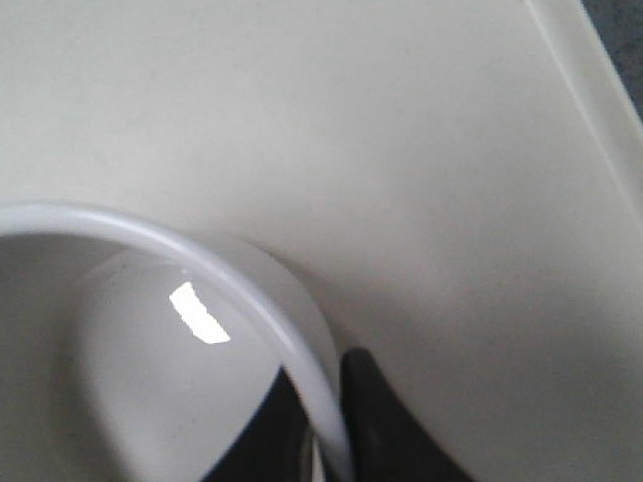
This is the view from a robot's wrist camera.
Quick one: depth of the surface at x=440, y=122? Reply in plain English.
In this image, the depth of the surface at x=440, y=122 is roughly 0.194 metres.
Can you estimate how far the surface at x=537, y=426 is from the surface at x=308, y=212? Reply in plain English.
The Euclidean distance from the surface at x=308, y=212 to the surface at x=537, y=426 measures 0.097 metres.
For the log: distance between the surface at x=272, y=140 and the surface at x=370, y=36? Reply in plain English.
The vector from the surface at x=272, y=140 to the surface at x=370, y=36 has a length of 0.045 metres.
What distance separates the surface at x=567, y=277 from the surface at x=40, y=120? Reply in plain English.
The surface at x=567, y=277 and the surface at x=40, y=120 are 0.170 metres apart.
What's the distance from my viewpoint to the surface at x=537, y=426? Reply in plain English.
The surface at x=537, y=426 is at a depth of 0.194 metres.
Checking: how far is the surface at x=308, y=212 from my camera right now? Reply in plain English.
The camera sees the surface at x=308, y=212 at a depth of 0.192 metres.
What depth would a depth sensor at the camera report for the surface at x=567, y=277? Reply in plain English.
From the viewpoint of this photo, the surface at x=567, y=277 is 0.195 metres away.
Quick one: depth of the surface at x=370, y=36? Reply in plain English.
The surface at x=370, y=36 appears at a camera distance of 0.194 metres.
